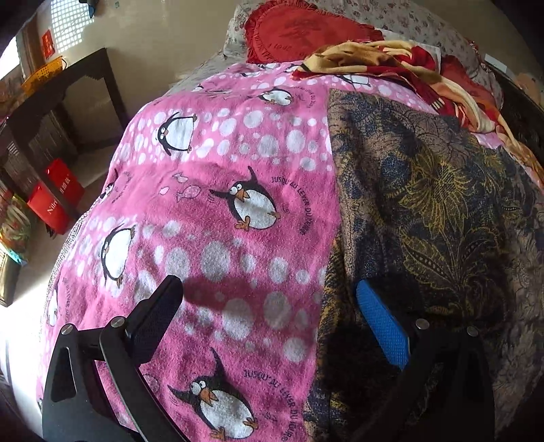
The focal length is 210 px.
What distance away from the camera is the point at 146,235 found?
125 mm

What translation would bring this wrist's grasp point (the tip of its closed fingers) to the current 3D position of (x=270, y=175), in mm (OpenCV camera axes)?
(1, -71, 29)

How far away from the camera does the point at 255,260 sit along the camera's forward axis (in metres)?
0.13

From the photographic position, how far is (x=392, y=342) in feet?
0.21

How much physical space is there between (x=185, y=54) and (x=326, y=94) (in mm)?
1161

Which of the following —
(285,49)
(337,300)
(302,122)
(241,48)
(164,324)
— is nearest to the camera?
(164,324)

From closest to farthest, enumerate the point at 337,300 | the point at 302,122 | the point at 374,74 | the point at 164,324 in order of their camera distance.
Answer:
the point at 164,324
the point at 337,300
the point at 302,122
the point at 374,74

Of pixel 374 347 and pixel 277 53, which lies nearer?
pixel 374 347

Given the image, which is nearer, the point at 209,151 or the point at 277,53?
the point at 209,151

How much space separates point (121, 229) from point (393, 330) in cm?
18.4

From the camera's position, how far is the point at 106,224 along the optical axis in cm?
14.9

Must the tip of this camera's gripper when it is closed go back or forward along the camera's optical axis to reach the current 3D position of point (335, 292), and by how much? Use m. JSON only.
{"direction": "back", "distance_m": 0.021}

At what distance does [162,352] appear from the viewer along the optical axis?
0.09 metres

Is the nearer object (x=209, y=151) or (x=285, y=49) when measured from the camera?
(x=209, y=151)

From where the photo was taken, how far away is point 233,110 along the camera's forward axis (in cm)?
18.6

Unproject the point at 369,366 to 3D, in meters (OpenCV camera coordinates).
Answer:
(0.057, 0.081, 0.088)

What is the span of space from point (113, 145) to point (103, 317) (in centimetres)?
171.4

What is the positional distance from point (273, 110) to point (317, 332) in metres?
0.18

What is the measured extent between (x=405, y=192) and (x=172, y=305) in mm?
167

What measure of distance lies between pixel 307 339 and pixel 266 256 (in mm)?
56

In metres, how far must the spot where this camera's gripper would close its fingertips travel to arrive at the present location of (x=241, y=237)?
0.03

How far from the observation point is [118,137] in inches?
48.67

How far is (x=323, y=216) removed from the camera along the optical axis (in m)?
0.15

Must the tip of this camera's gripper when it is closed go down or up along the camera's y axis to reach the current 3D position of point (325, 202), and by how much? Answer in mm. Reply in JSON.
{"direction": "up", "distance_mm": 49}

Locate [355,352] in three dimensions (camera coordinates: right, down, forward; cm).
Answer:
(4.8, 7.2, 9.2)

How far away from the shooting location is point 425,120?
143mm

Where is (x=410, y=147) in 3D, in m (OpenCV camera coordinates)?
(0.110, -0.058, 0.128)
